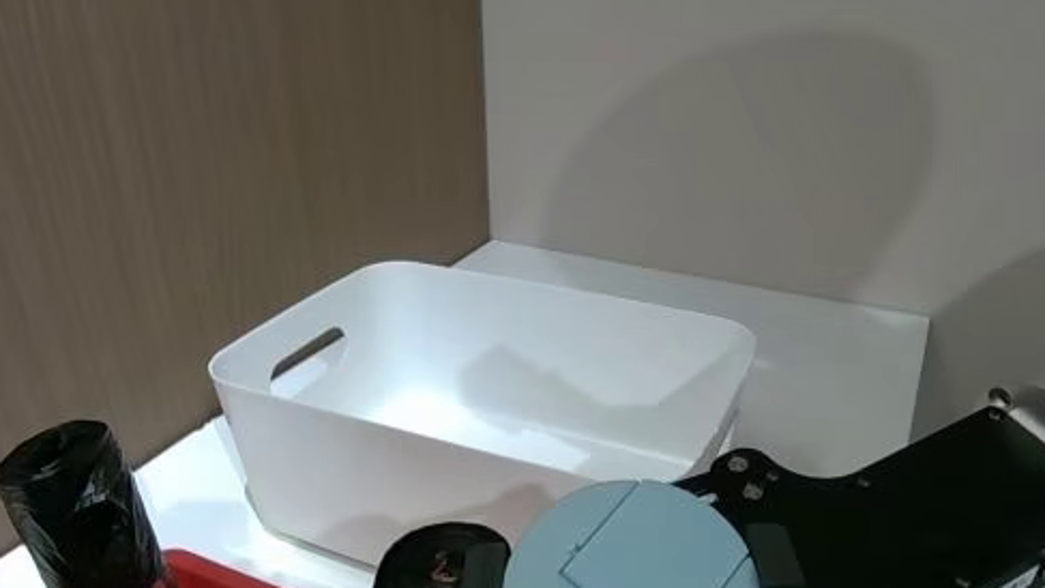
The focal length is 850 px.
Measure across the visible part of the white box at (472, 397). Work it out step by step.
Physical size ~ 32.5 cm
Edges: (233, 437), (754, 351)
Size in pixels = sqrt((754 - 233)**2 + (437 - 351)**2) = 528 px
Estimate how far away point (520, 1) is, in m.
0.85
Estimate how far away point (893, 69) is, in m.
0.74
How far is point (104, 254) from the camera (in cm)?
53.4
